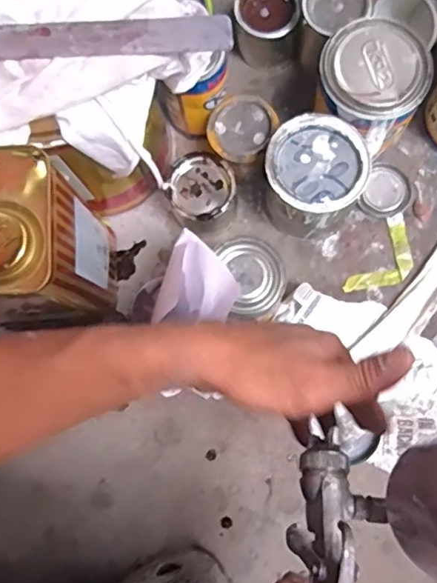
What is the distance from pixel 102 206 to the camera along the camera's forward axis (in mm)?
614

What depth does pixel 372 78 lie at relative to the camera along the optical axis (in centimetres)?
51.7

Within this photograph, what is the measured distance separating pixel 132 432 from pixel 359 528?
25.6 centimetres

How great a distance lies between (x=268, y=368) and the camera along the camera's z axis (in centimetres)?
31.1

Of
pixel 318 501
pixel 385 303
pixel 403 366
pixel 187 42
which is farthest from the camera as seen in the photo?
pixel 385 303

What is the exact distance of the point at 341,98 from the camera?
20.43 inches

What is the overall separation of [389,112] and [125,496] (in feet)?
1.545

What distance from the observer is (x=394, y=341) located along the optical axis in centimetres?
60.3

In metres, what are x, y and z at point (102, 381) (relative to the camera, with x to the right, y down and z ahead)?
(-0.064, 0.049, 0.322)

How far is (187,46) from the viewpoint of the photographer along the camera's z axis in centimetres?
42.4

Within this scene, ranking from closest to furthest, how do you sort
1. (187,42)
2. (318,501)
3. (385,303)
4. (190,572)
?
1. (318,501)
2. (187,42)
3. (190,572)
4. (385,303)

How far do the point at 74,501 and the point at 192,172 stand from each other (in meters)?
0.365

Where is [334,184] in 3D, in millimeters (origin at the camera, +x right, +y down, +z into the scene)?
(112, -104, 532)

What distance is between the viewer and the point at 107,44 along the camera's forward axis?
1.412 ft

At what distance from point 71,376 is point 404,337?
0.400m

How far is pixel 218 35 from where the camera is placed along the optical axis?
1.371 feet

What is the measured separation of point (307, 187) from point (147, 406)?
0.945 ft

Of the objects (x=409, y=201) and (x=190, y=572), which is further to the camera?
(x=409, y=201)

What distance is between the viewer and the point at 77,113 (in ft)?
1.451

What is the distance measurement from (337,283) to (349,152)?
0.154m

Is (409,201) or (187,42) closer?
(187,42)

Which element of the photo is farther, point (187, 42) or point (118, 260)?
point (118, 260)

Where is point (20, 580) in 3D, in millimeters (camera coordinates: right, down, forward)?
(-201, 294, 609)
